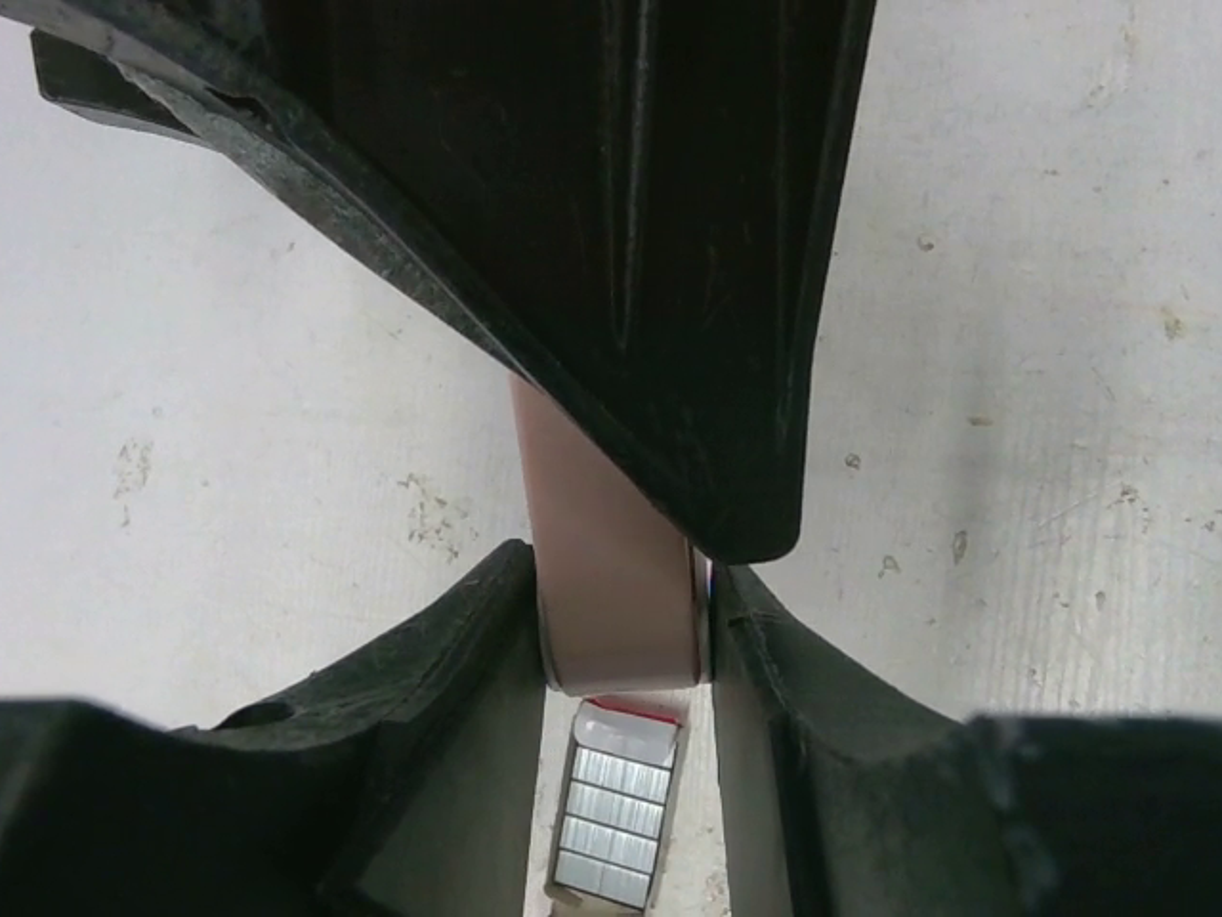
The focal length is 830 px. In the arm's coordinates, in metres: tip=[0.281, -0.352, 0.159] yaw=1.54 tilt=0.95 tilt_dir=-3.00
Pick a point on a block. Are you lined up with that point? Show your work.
Block: at (604, 554)
Where the gripper would land if lowered straight down: (625, 562)
Error right in the image ≈ 0.006 m, after correcting for the viewing angle (in raw pixels, the point is left of the landing spot)
Error up in the image ≈ 0.003 m
Image right, in the arm's axes = (cos(yaw), sin(yaw)) = (cos(1.54), sin(1.54)) = (0.031, 1.000)
Image up, in the arm's axes = (-sin(yaw), cos(yaw)) = (-1.000, 0.031)
Move = error right * image right + error up * image up = 0.006 * (0.031, 1.000) + 0.003 * (-1.000, 0.031) = (-0.003, 0.006) m
Target = tip + move = (0.281, -0.352) + (-0.003, 0.006) = (0.278, -0.346) m
Distance to move = sqrt((-0.003)^2 + 0.006^2) = 0.007 m
Lined up (within 0.02 m)? 0.007 < 0.02, so yes
